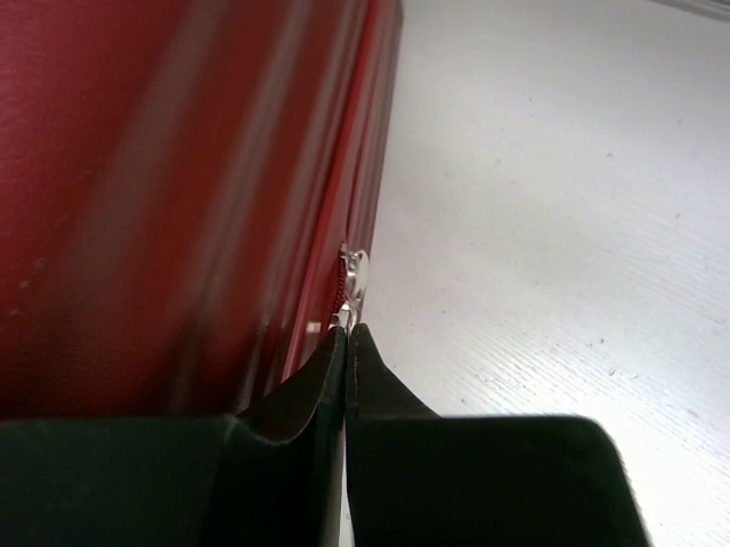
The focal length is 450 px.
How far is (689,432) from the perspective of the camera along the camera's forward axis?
0.768 ft

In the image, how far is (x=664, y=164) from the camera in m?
0.306

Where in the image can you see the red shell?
(171, 194)

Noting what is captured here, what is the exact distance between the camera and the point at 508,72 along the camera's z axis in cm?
36.1

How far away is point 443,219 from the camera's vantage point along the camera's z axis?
1.019 ft

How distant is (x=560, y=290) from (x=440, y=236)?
0.083 metres

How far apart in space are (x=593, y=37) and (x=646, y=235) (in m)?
0.189

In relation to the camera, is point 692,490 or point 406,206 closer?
point 692,490

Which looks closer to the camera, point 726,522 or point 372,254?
point 726,522

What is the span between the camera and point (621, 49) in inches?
14.08

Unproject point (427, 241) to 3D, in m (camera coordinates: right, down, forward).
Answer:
(0.043, -0.021, 0.305)

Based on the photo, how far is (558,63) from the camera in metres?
0.358

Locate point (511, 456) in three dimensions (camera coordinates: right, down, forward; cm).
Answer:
(1.1, 1.3, 3.2)

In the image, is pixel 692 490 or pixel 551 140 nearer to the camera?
pixel 692 490

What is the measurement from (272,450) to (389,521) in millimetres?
17

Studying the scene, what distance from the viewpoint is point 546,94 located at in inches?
13.61

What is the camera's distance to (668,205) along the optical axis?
292mm

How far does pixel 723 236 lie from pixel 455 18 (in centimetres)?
27.7
